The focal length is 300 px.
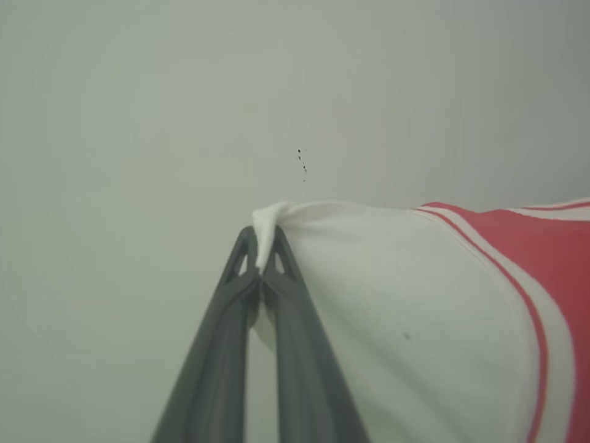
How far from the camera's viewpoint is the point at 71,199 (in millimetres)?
389

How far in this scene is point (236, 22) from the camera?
0.396 meters

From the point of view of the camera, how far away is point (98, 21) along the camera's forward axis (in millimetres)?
360

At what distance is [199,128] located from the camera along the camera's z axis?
1.394 ft

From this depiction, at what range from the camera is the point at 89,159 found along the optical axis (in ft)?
1.264

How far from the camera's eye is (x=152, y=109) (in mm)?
402
